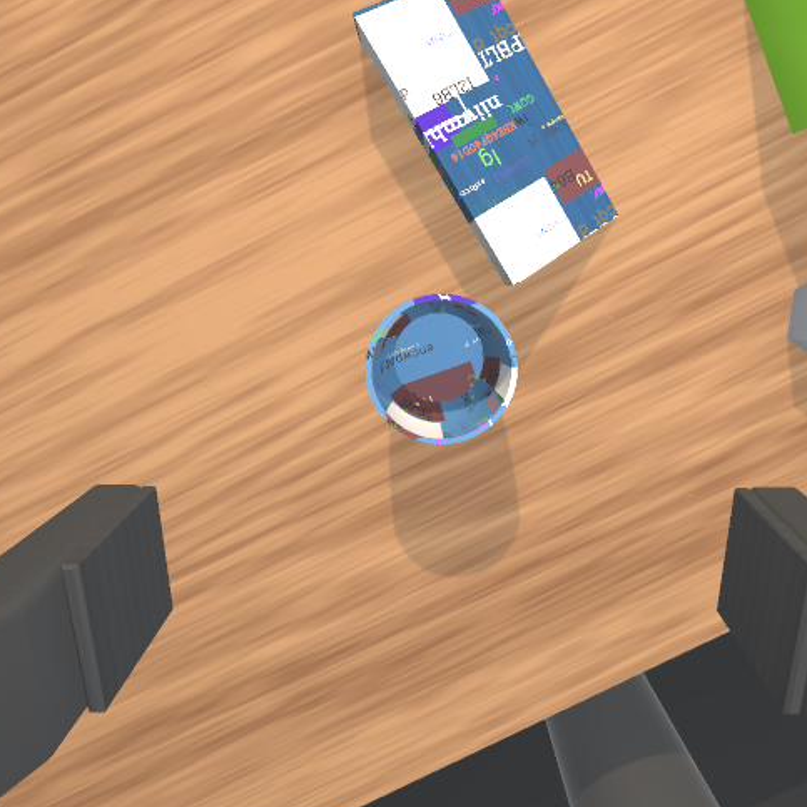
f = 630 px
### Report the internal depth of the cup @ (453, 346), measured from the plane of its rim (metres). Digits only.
0.040

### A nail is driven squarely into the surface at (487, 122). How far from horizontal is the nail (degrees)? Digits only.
66

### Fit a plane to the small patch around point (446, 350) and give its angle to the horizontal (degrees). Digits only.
0

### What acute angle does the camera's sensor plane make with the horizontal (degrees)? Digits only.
11

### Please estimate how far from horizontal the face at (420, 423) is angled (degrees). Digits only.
83

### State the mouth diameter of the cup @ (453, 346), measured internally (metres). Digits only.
0.053

